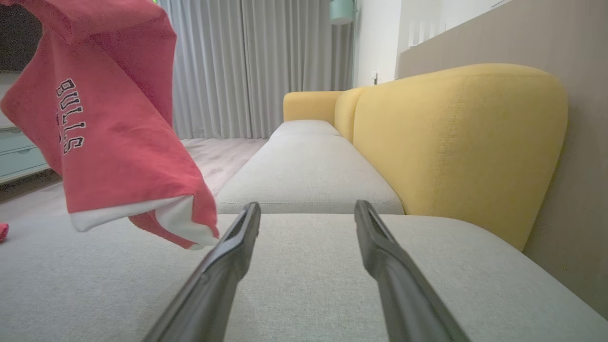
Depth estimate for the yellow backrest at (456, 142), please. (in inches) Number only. 20.6
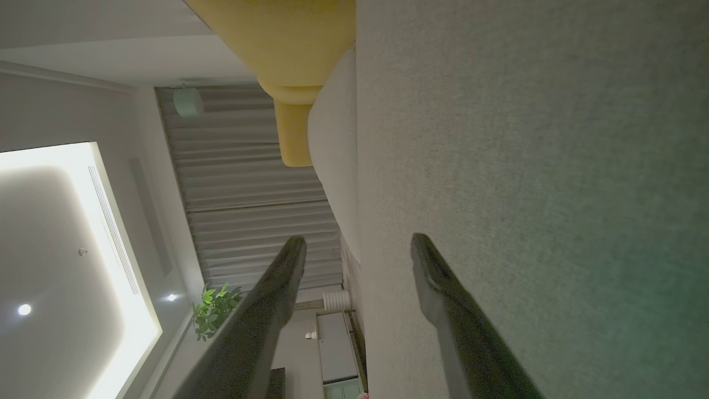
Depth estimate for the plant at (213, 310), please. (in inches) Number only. 131.4
